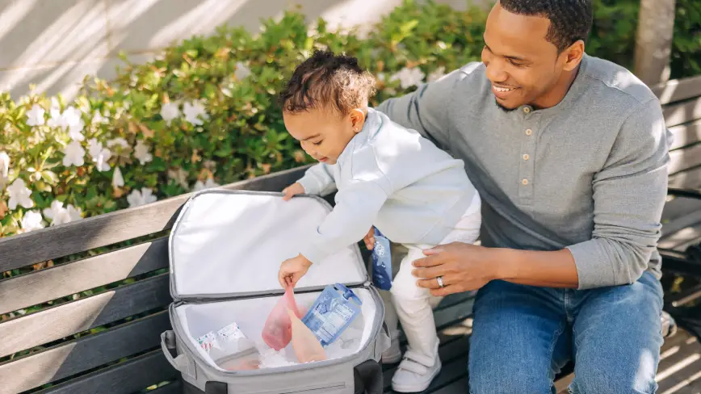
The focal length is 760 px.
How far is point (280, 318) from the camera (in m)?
2.303
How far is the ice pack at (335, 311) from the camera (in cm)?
227.3
